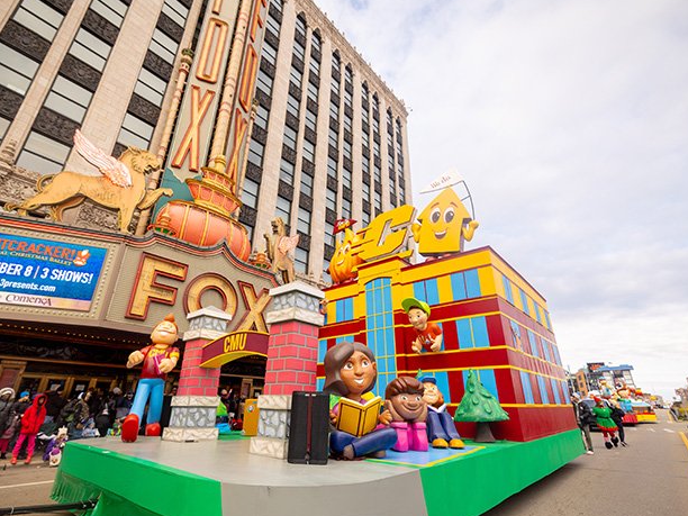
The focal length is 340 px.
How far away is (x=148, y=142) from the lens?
1681 centimetres

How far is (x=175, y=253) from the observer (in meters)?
12.1

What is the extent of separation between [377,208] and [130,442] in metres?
27.6

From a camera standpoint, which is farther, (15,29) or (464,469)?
(15,29)

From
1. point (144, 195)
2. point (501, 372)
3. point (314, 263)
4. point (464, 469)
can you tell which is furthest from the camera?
point (314, 263)

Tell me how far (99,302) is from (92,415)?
13.4 feet

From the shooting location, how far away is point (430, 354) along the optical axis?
7944 millimetres

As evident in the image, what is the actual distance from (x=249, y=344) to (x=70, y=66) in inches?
695

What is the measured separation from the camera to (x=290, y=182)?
23.5 metres

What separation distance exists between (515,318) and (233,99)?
17674 mm

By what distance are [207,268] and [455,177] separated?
9.25 m

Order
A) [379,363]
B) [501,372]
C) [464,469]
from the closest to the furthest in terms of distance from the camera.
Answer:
[464,469], [501,372], [379,363]

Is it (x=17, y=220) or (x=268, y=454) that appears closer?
(x=268, y=454)

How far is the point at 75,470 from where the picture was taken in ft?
13.9

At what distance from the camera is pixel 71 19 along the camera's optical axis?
51.2 ft

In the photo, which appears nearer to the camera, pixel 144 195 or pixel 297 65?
pixel 144 195

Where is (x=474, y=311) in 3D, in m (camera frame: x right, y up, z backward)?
(2.91, -1.20, -7.64)

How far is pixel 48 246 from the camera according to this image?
10.2 metres

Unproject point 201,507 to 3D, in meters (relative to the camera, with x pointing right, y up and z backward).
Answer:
(-1.10, -1.93, -2.56)

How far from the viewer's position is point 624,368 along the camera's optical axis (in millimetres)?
47743

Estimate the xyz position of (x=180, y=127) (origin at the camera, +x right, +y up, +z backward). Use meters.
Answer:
(-8.13, 6.48, -16.65)

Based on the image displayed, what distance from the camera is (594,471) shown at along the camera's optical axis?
8.51 meters

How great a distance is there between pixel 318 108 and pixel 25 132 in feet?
62.6
